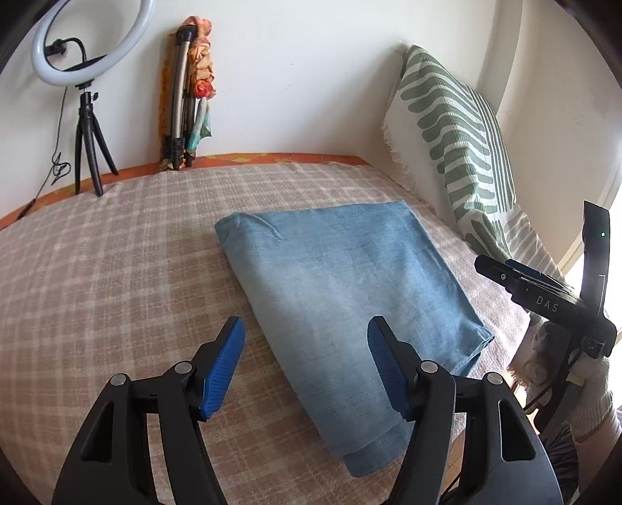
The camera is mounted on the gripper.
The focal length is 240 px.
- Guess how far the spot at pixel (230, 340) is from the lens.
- 9.3 cm
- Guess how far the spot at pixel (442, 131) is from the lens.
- 47.5 cm
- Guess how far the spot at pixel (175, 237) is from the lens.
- 27.9 cm
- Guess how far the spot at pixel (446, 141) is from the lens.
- 47.2 cm
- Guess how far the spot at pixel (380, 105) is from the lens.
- 59.0 cm
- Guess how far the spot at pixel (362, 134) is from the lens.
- 64.8 cm
